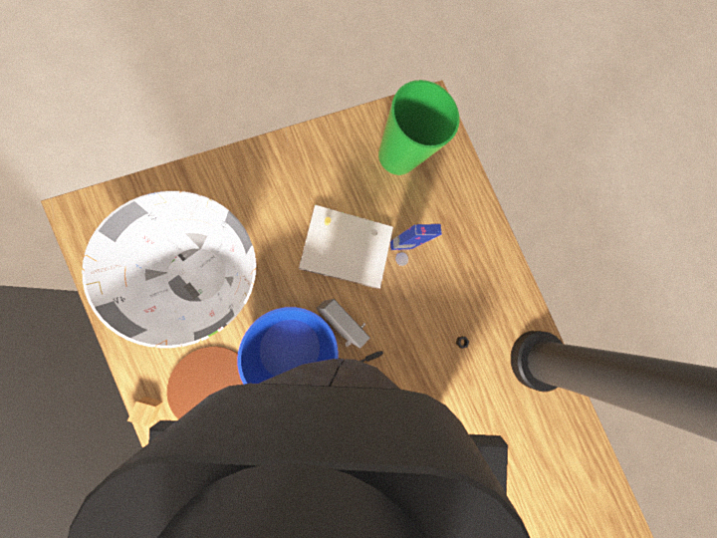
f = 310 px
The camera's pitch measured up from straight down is 13 degrees.
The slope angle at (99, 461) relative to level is 90 degrees.
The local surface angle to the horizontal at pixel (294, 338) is 0 degrees.
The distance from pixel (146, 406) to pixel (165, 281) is 14.7 centimetres.
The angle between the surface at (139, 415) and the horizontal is 0 degrees.
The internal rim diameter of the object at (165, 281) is 16.0 centimetres.
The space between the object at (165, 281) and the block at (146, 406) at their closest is 9.6 centimetres.
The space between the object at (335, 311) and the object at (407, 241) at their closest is 12.3 centimetres.
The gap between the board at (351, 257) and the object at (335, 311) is 3.5 centimetres.
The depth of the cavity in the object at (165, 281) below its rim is 7.9 centimetres.
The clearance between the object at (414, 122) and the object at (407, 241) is 9.1 centimetres.
